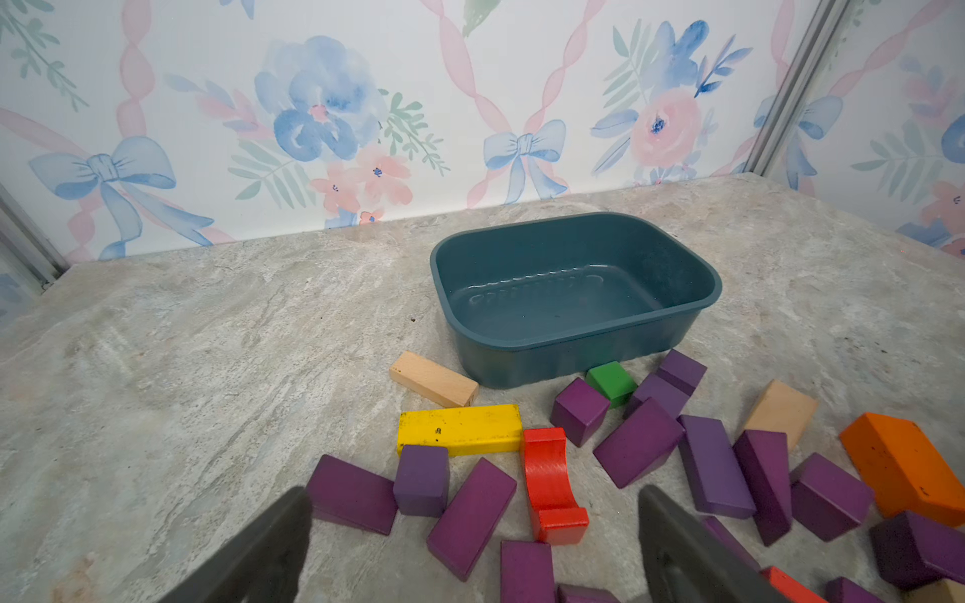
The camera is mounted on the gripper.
Input: How much left-right adjustment before the fingers are lined up with the yellow bar at pixel [459, 427], in cm?
Output: Left by 1.2 cm.
Input: How far apart sideways are the gripper tips and the green cube at pixel [612, 381], and in what direction, in cm?
Output: Right by 11.0 cm.
Input: depth from camera for the red arch block at pixel [548, 481]
Report lengths in cm.
Output: 22.0 cm.
Input: Need to know: does aligning with the red arch block at pixel [548, 481] require a leftward move of the jaws? Reply YES or NO.
Output: NO.
